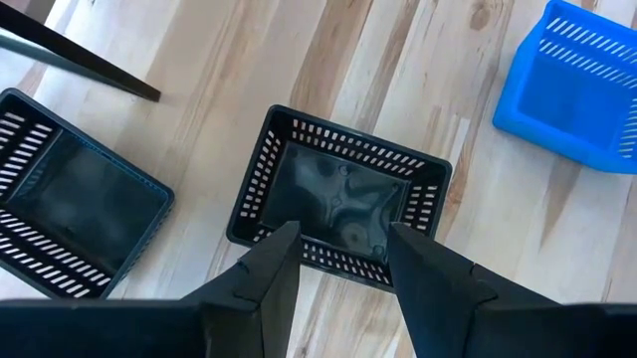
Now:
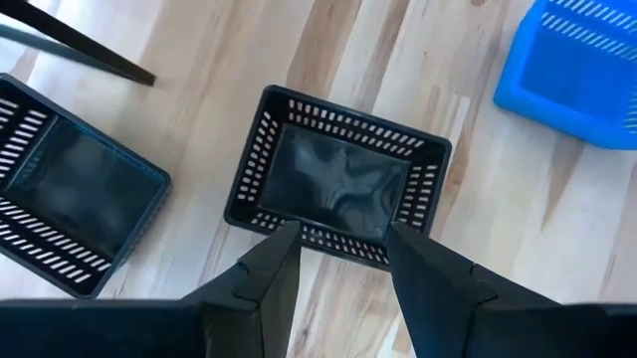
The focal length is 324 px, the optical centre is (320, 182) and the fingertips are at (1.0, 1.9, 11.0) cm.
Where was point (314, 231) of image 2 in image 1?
[314, 249]
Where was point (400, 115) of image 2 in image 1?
[401, 135]
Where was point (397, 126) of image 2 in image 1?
[398, 147]
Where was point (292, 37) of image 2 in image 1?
[296, 57]
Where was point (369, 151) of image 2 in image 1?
[370, 170]
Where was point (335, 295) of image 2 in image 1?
[334, 313]
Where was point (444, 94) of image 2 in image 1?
[444, 115]
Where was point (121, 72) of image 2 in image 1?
[126, 87]
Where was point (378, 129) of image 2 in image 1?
[380, 150]
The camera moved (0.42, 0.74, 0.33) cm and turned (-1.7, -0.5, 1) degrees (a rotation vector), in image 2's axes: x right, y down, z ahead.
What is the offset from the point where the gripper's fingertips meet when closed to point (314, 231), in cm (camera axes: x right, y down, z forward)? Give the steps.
In image 1: (314, 249)
Lens distortion: small
Without the rotation = (314, 249) rotated by (1.7, 0.5, -1) degrees = (318, 239)
Shift in y = 239 - 231 = 8 px, too small to triangulate
Depth by eye ≈ 28.9 cm
Right of the camera = (x - centre x) × depth / focal length = (314 - 320) × 28.9 / 324 = -0.5 cm
Down from the camera = (y - centre y) × depth / focal length = (231 - 182) × 28.9 / 324 = 4.4 cm
Offset = (right, down, depth) - fingertips = (-0.5, 4.4, 28.9) - (1.0, 1.9, 11.0) = (-1.5, 2.5, 17.9) cm
If I closed now, would that point be between the fingertips? no
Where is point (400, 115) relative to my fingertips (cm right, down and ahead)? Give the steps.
In image 1: (401, 135)
Lens distortion: small
Without the rotation = (401, 135) rotated by (1.7, 0.5, -1) degrees = (403, 124)
Shift in y = 124 - 115 = 9 px, too small to triangulate
Depth by eye ≈ 31.6 cm
Right of the camera = (x - centre x) × depth / focal length = (400 - 320) × 31.6 / 324 = 7.8 cm
Down from the camera = (y - centre y) × depth / focal length = (115 - 182) × 31.6 / 324 = -6.5 cm
Offset = (right, down, depth) - fingertips = (7.8, -6.5, 31.6) - (1.0, 1.9, 11.0) = (6.8, -8.4, 20.6) cm
If I closed now, would that point be between the fingertips? no
